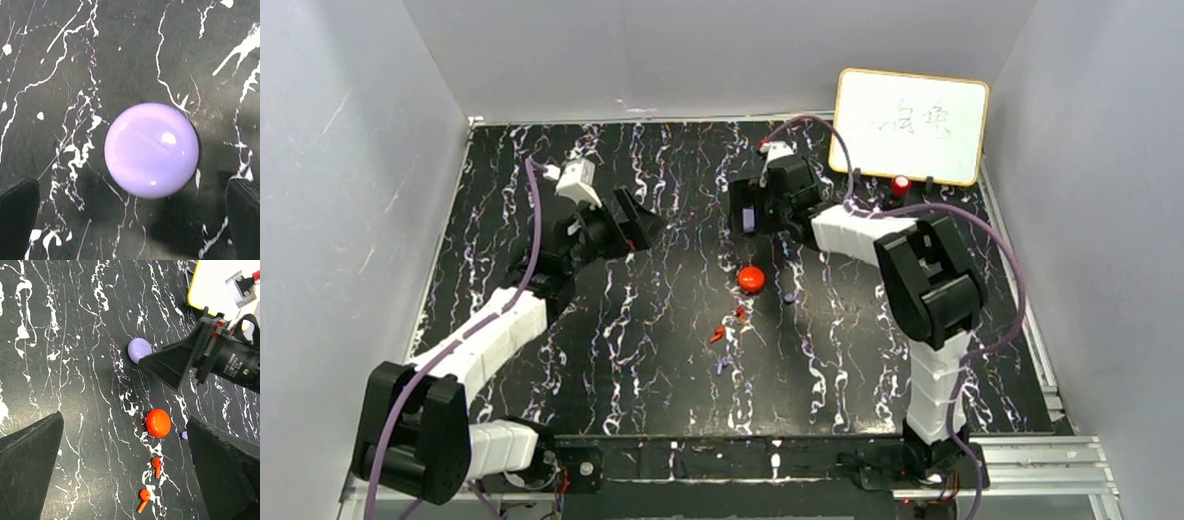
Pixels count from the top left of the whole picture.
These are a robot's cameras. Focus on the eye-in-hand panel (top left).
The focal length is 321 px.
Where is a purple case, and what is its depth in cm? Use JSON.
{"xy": [152, 149], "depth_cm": 15.9}
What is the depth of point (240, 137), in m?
0.169
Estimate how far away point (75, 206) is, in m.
0.192
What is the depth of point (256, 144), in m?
0.167
